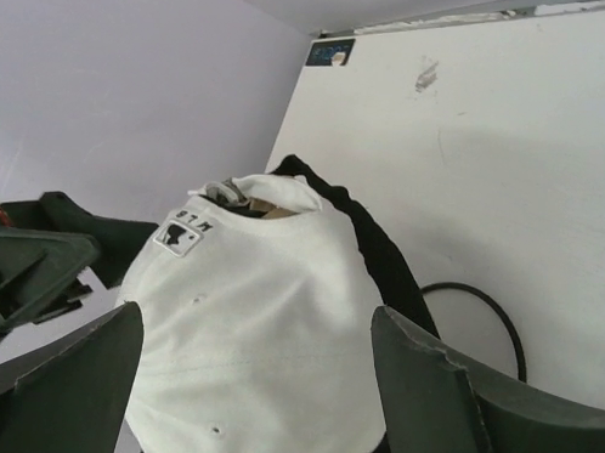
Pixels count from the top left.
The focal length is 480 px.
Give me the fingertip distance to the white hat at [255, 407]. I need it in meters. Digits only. 0.078
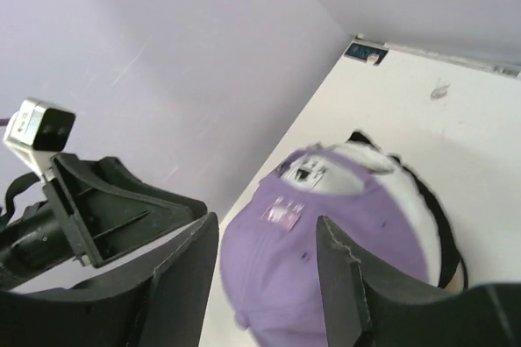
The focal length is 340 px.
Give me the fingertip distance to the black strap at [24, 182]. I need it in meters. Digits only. 0.276
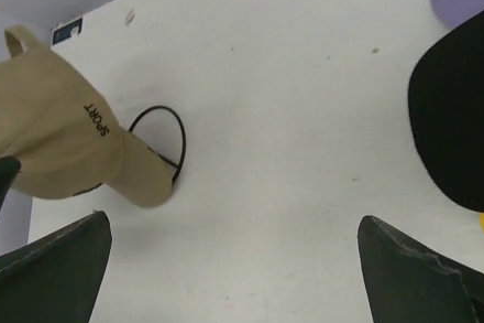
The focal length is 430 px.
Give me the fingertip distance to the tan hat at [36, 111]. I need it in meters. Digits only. 0.393
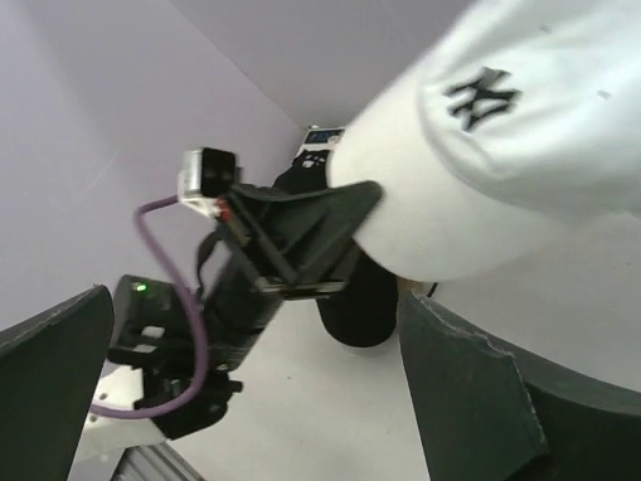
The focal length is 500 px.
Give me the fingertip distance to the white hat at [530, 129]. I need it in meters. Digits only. 0.184
